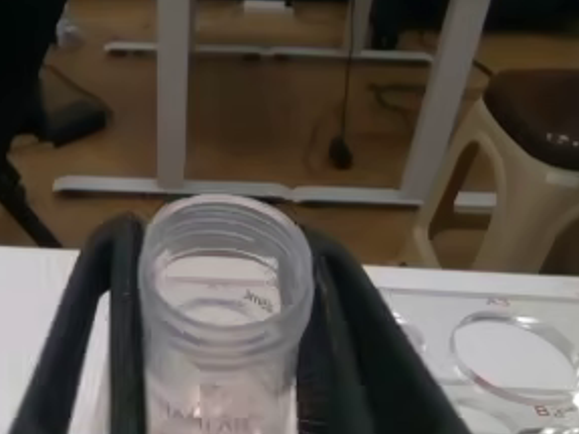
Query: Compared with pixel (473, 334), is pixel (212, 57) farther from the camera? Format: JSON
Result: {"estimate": true}
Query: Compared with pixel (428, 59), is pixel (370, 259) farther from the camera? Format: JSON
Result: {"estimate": false}
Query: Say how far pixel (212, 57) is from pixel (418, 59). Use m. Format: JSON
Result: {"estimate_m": 0.73}
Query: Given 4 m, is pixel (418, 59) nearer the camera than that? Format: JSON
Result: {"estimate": true}
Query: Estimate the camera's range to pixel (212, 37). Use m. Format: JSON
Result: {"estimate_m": 2.58}
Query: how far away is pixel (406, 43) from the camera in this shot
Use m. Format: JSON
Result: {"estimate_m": 2.68}
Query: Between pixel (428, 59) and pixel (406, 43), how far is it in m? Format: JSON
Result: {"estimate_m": 0.19}
